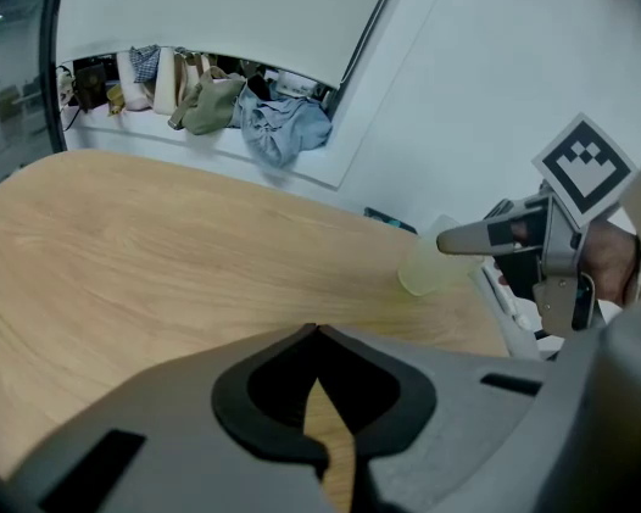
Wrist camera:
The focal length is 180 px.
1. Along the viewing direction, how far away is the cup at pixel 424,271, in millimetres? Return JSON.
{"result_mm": 213}
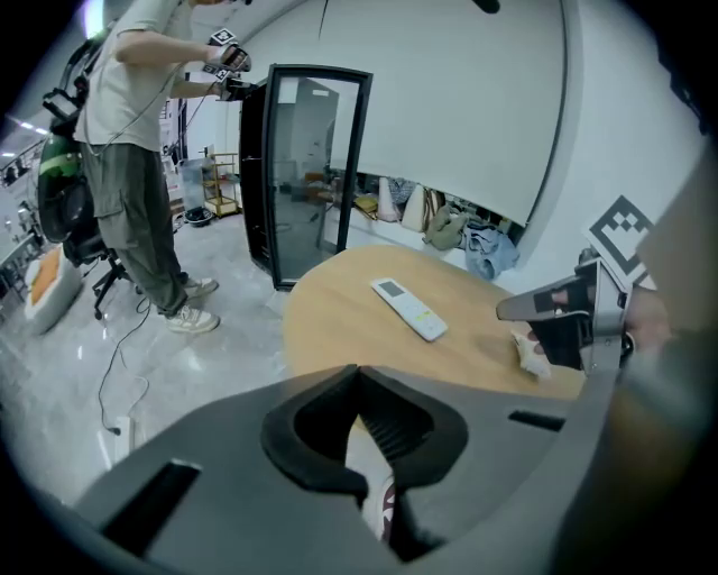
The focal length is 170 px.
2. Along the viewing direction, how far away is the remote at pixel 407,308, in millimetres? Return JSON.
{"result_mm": 275}
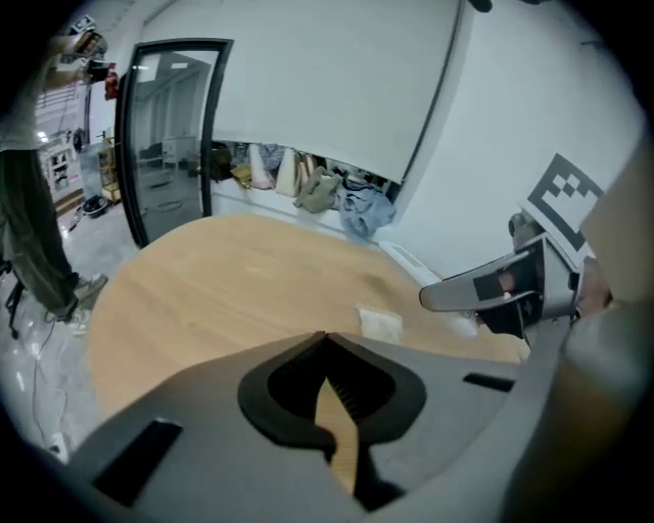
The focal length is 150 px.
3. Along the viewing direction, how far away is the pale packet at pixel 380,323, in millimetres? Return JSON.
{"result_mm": 239}
